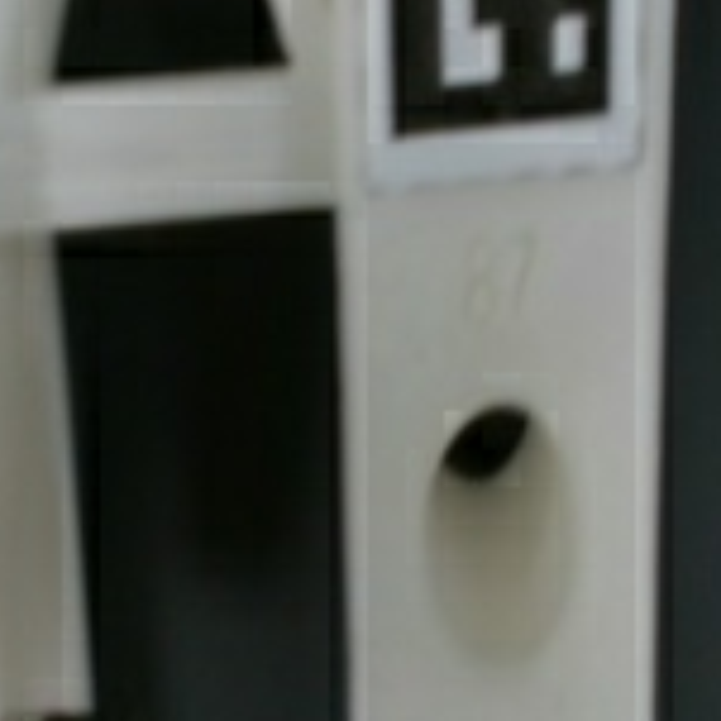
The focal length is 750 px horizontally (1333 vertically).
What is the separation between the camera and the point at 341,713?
0.360ft

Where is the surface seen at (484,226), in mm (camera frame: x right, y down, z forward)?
(12, -7, 70)

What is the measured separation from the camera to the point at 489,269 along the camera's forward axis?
0.231 ft

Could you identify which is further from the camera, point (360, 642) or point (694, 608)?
point (694, 608)

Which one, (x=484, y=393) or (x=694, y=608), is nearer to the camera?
(x=484, y=393)

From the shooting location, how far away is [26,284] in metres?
0.095

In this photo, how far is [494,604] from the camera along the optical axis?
0.268 feet

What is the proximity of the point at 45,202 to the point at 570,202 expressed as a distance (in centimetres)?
5.4

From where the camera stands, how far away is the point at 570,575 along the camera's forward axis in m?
0.075

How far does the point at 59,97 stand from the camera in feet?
0.265

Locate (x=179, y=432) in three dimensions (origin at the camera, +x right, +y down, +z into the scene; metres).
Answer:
(-0.025, 0.005, 0.104)

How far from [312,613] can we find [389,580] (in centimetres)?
3.5

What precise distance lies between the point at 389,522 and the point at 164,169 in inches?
1.24

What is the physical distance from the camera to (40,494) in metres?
0.099

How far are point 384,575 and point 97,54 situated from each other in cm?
5.3

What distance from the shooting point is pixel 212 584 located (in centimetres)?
10.7

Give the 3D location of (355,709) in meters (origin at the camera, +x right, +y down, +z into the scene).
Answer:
(0.000, 0.020, 0.077)

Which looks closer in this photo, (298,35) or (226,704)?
(298,35)

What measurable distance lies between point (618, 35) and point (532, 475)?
0.038 m

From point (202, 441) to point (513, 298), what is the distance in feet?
0.165

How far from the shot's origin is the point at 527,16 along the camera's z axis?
0.067m
